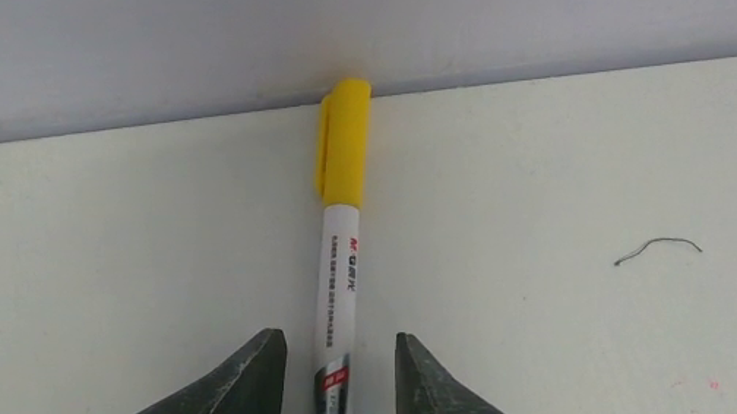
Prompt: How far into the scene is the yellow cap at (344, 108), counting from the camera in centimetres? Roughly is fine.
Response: Around 17 cm.

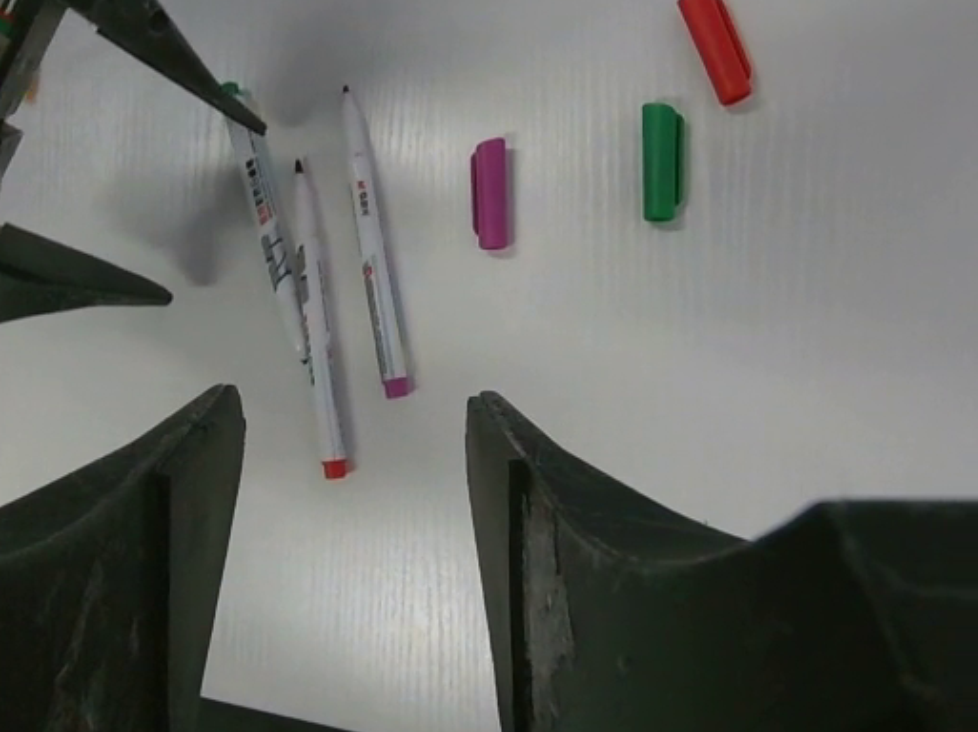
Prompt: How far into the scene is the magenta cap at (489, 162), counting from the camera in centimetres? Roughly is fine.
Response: Around 29 cm.

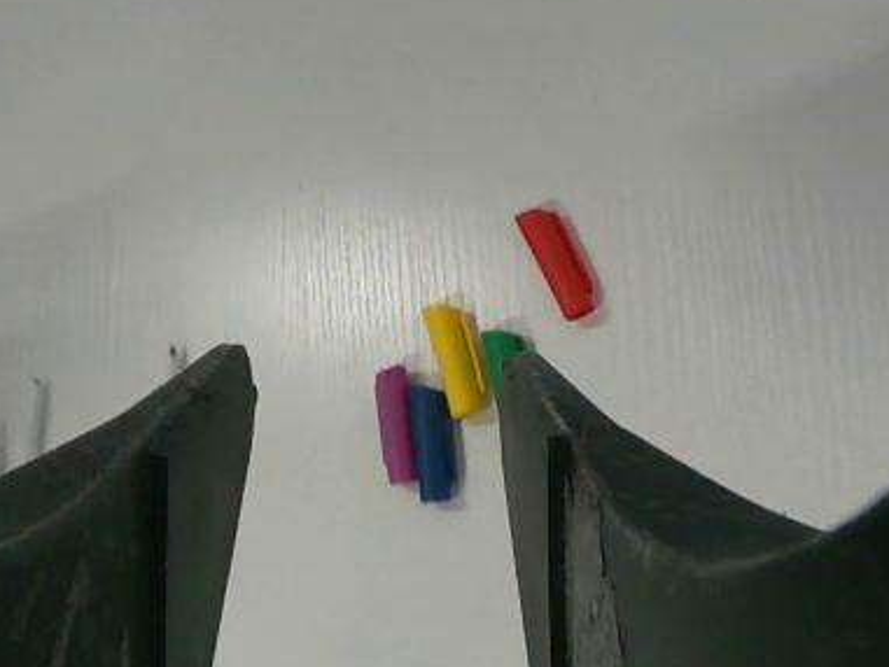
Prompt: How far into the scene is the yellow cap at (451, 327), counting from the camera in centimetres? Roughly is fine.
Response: Around 33 cm.

